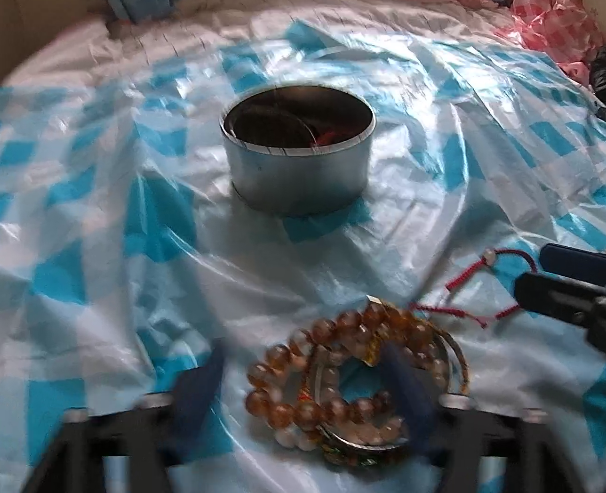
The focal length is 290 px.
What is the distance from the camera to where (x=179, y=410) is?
67mm

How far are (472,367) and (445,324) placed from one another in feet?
0.088

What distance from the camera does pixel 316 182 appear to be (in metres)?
0.159

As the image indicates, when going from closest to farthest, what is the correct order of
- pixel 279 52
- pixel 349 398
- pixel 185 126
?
pixel 349 398, pixel 185 126, pixel 279 52

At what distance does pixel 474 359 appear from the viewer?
0.363ft

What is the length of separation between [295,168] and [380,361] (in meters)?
0.103

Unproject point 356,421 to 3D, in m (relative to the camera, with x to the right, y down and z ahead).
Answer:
(0.022, 0.070, 0.100)

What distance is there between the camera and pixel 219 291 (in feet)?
0.474

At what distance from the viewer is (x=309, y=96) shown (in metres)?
0.201

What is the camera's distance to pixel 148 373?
0.109m

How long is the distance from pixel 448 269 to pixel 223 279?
0.124 metres

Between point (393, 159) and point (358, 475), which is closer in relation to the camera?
point (358, 475)

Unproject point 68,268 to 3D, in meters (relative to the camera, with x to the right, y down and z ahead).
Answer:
(-0.161, 0.011, 0.152)

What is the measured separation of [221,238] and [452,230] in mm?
138

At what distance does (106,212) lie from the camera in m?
0.175

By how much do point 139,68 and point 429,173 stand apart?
0.490 meters

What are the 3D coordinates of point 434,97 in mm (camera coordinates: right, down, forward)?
(148, -173, 276)

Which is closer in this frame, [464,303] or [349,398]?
[349,398]

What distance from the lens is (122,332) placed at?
12.3cm

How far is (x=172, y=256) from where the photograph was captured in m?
0.152

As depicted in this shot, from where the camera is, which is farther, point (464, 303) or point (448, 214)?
point (448, 214)

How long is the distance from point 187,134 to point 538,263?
11.67 inches

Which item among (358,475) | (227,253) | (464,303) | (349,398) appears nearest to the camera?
(358,475)
